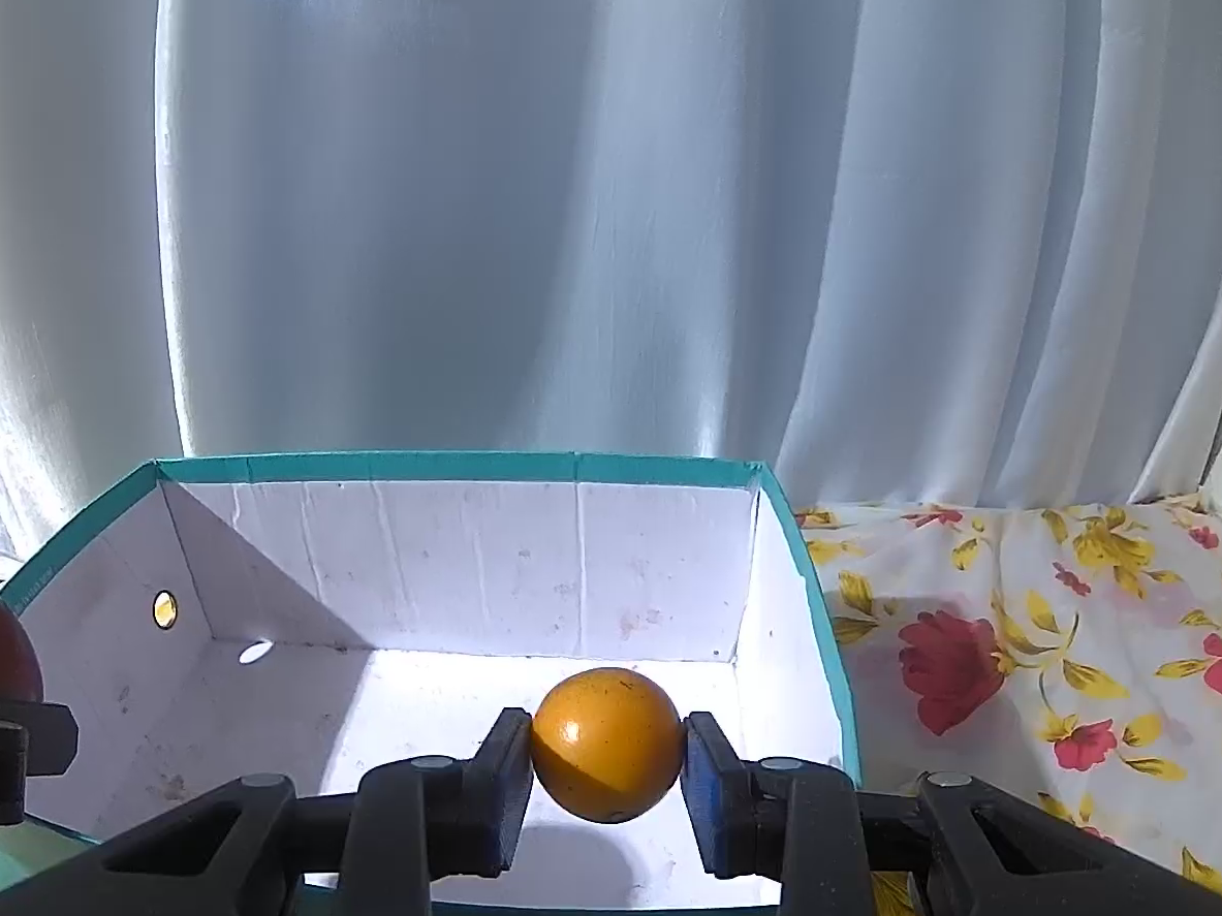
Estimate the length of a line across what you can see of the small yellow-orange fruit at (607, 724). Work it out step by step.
True size ~ 2.6 cm
Opposite edges: (607, 667), (607, 822)
Size in pixels = 822 - 667 = 155 px
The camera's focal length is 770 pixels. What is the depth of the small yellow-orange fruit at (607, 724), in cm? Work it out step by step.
Distance = focal length * true size / size in pixels = 770 * 2.6 / 155 = 12.9 cm
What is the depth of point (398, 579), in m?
0.349
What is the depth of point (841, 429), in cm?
44.5
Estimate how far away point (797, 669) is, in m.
0.246
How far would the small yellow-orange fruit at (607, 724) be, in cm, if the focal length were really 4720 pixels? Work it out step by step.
Distance = focal length * true size / size in pixels = 4720 * 2.6 / 155 = 79.2 cm
